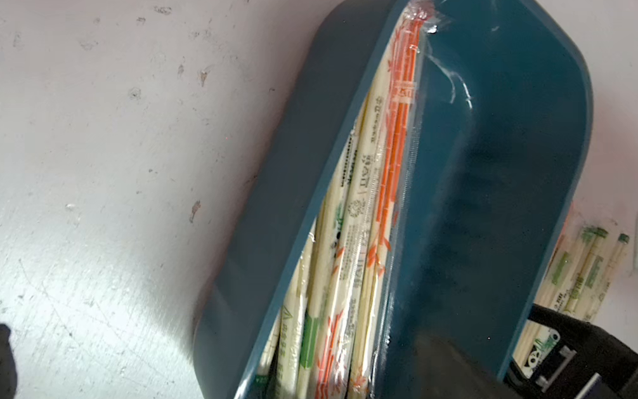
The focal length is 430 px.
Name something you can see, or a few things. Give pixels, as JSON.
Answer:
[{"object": "storage box", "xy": [263, 221]}]

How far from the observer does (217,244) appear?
0.728 feet

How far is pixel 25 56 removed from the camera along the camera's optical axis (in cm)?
14.2

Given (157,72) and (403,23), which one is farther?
(403,23)

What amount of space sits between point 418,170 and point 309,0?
0.418 feet

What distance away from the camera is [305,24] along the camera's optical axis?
0.22 metres

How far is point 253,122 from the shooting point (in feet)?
0.71

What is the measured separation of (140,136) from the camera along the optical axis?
0.593 ft

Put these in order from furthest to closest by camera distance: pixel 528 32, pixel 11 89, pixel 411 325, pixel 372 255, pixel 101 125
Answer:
1. pixel 411 325
2. pixel 372 255
3. pixel 528 32
4. pixel 101 125
5. pixel 11 89

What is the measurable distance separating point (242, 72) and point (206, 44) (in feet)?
0.08

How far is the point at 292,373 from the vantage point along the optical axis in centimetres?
25.6

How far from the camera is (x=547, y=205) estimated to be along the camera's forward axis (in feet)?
0.94

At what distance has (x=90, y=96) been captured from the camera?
162mm

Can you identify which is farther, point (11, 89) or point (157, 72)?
point (157, 72)

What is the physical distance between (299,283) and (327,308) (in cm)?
2.6

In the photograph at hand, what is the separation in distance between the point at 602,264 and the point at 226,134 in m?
0.39

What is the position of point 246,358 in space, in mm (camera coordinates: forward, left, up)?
(175, 30, -57)

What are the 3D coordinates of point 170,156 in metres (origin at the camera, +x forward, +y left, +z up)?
(0.193, 0.070, 0.018)
